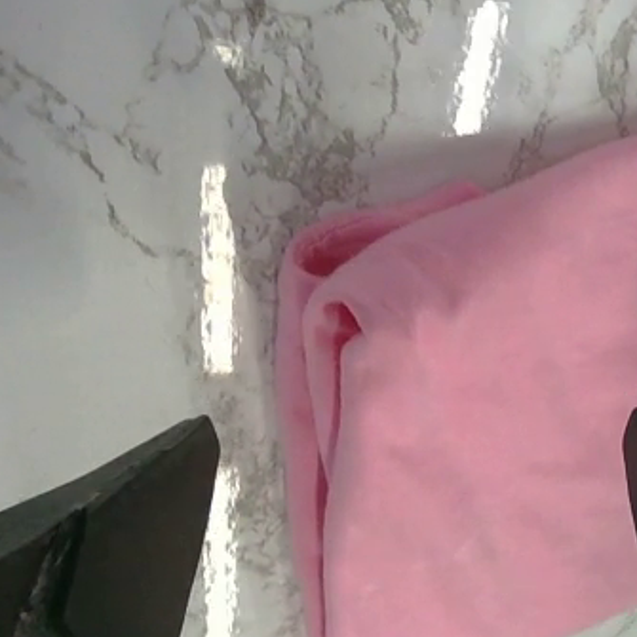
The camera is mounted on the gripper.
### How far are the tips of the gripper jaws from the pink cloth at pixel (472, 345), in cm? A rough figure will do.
5

